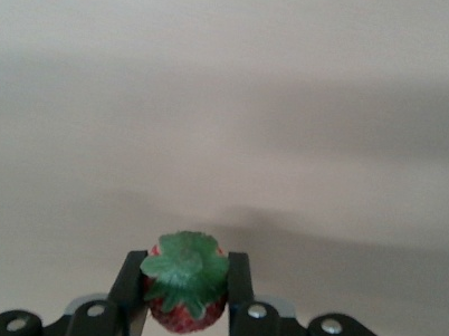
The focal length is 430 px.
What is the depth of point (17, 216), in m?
0.222
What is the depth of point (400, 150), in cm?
17.4
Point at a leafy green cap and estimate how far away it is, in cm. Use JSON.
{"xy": [187, 296], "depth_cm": 13.1}
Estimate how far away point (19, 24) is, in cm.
20.0
